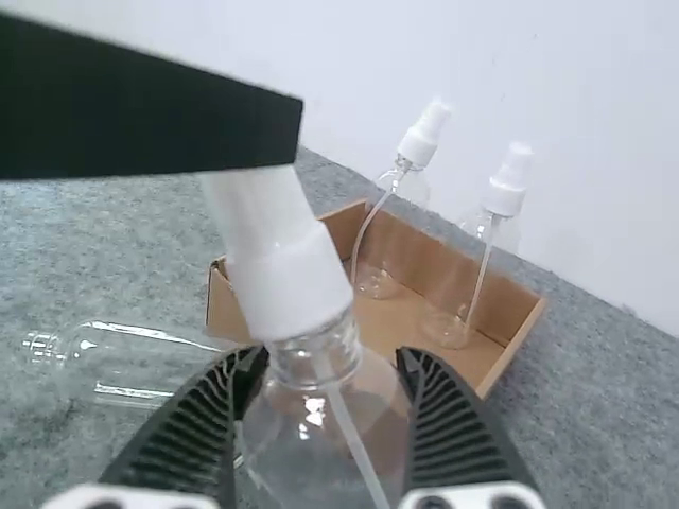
farther from camera: the point at 377,461 or the point at 307,189?
=> It's the point at 307,189.
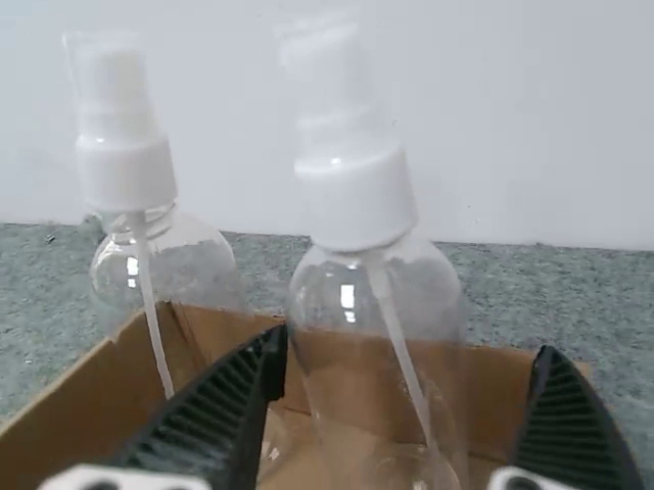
farther from camera: the point at 37,70 or the point at 209,471?
=> It's the point at 37,70.
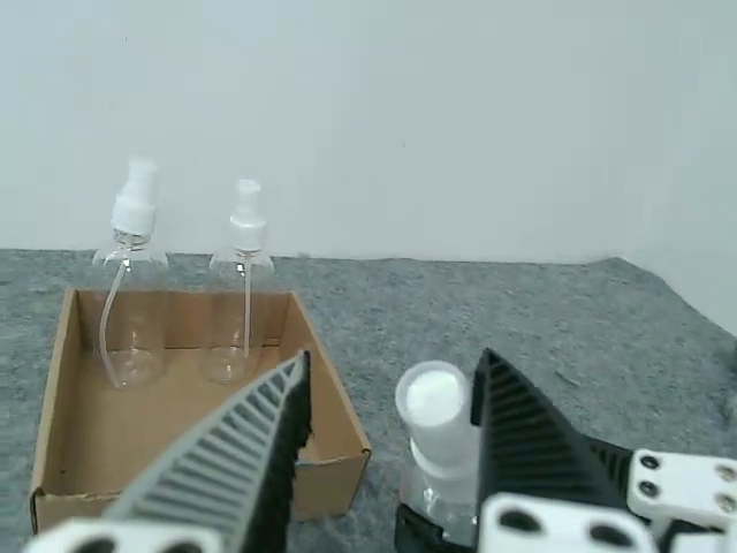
farther from camera: the point at 693,17 or the point at 283,25?
=> It's the point at 693,17.
